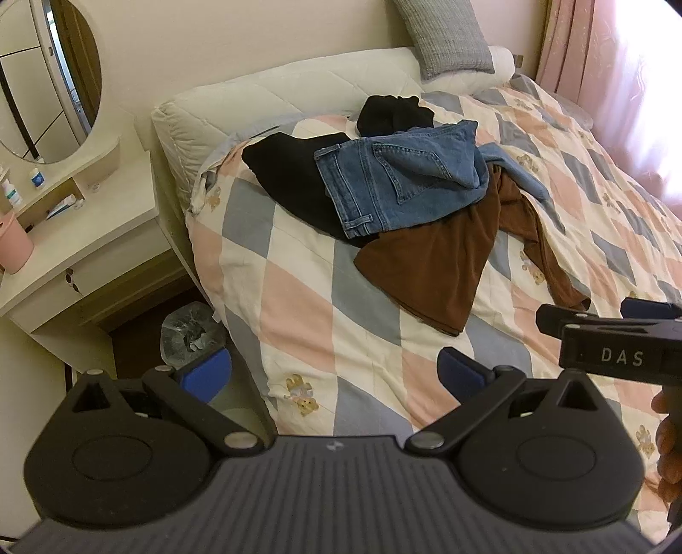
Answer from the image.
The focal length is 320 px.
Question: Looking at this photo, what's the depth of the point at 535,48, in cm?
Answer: 130.5 centimeters.

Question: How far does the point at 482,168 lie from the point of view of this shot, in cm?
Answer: 55.6 centimeters.

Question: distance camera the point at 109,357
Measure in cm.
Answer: 108.9 centimeters.

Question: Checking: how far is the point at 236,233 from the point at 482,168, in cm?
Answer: 50.5 centimeters.

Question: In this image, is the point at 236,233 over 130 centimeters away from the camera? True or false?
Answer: False.

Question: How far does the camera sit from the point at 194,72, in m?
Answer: 0.723 meters.

